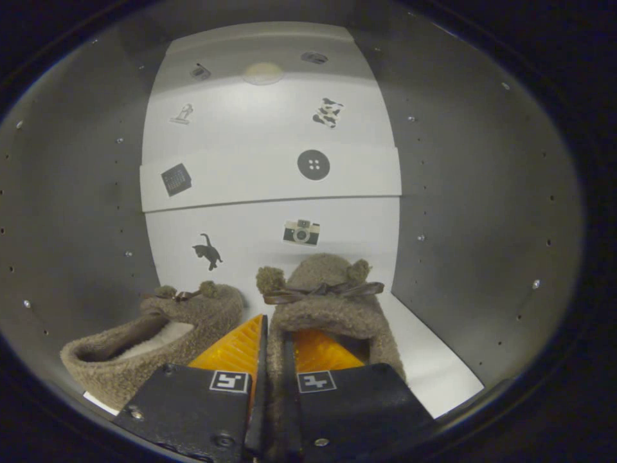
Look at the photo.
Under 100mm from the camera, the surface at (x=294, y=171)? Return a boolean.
false
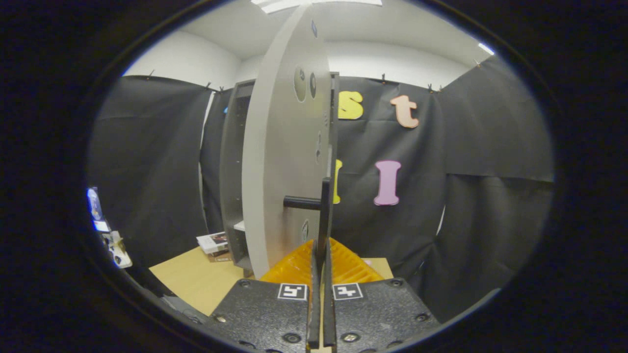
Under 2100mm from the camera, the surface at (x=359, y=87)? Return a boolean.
true
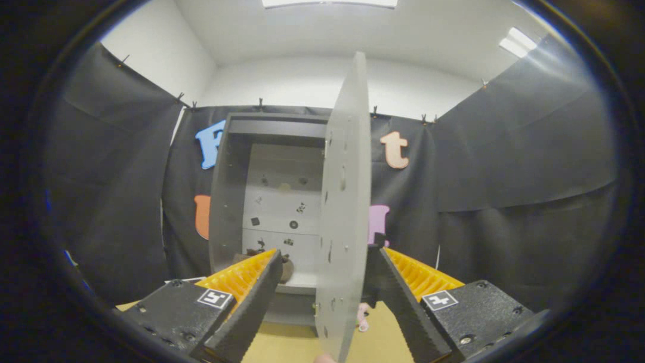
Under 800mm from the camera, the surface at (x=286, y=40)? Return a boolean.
false
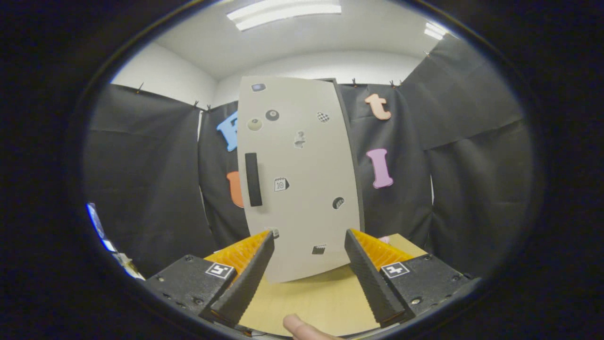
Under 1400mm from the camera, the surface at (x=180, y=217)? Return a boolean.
true
